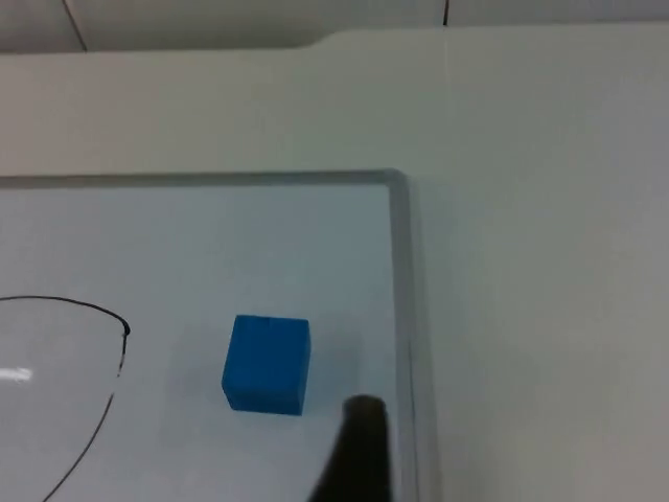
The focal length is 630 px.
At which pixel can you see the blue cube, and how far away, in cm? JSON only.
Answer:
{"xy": [268, 364], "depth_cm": 40.2}

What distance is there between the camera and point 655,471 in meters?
0.410

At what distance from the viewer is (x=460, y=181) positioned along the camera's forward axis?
554mm

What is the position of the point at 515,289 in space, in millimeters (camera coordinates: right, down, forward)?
(140, 15, 490)

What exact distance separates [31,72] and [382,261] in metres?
0.431

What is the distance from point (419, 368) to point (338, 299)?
0.082 m

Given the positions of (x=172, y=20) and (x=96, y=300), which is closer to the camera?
(x=96, y=300)

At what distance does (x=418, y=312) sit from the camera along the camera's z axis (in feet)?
1.578

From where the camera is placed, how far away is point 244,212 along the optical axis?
0.540 metres

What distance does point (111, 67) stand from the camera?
66.4 centimetres

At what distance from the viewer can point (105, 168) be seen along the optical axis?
581 millimetres

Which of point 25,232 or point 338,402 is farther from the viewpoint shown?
point 25,232

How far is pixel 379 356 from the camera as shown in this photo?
459mm

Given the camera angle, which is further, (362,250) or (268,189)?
(268,189)

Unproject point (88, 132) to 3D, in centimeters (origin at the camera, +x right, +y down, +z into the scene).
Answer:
(-23.2, -13.0, 60.9)

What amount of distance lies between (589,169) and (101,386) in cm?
43.3

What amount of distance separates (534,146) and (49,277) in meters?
0.427

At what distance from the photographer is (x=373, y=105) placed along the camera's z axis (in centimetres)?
61.6
